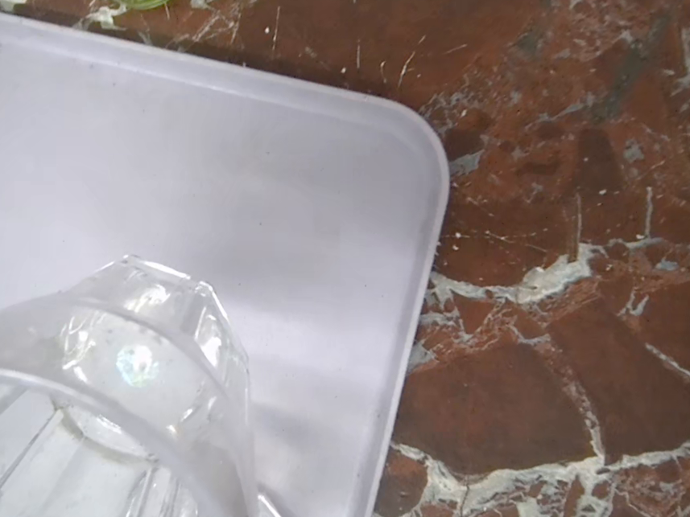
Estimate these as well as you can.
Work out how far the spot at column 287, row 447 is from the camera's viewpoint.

25.2cm.

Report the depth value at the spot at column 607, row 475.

26.4cm.

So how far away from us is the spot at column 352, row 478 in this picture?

25.3cm.

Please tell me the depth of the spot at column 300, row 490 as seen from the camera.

25.2cm.

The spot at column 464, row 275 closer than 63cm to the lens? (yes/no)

Yes.

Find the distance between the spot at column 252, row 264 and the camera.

25.2cm.

